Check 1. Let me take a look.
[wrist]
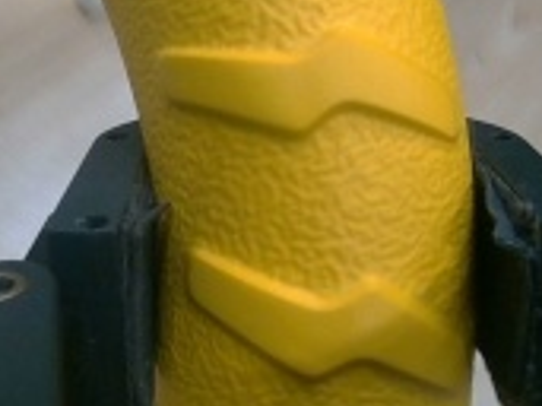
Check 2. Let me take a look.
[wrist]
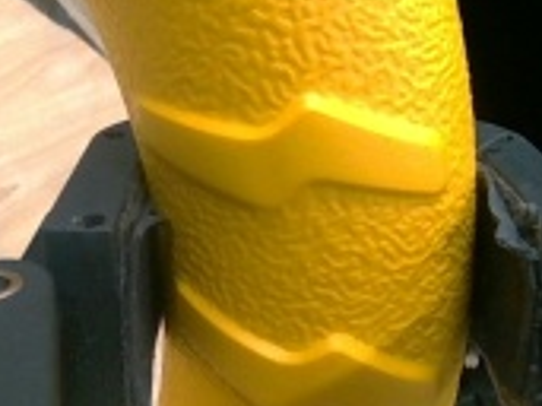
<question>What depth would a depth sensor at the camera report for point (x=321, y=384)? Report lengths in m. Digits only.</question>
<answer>0.083</answer>
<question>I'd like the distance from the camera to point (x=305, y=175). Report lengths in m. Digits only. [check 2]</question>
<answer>0.077</answer>
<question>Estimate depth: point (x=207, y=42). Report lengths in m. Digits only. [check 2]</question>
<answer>0.075</answer>
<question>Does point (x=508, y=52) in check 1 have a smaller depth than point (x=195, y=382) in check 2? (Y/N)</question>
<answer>N</answer>
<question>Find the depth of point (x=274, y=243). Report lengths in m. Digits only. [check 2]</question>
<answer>0.080</answer>
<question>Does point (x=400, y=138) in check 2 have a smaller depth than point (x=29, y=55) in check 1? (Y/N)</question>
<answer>Y</answer>
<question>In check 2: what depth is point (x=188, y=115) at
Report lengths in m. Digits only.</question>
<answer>0.079</answer>
